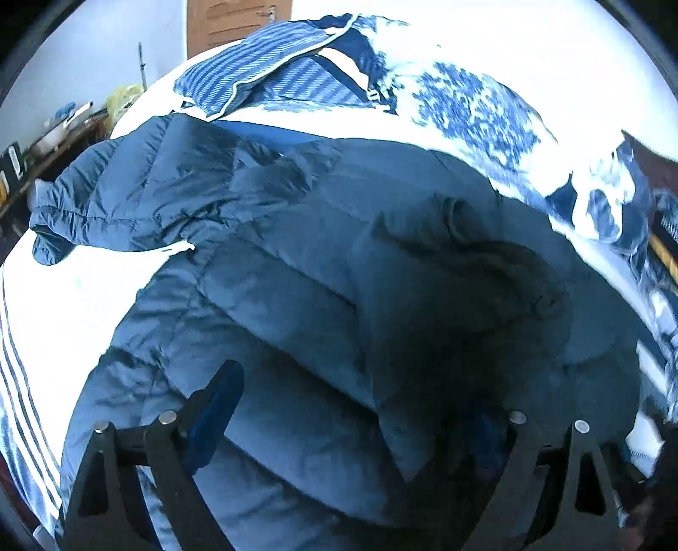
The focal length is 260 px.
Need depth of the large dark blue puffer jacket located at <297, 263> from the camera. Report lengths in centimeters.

Roughly 18.2 cm from the viewpoint.

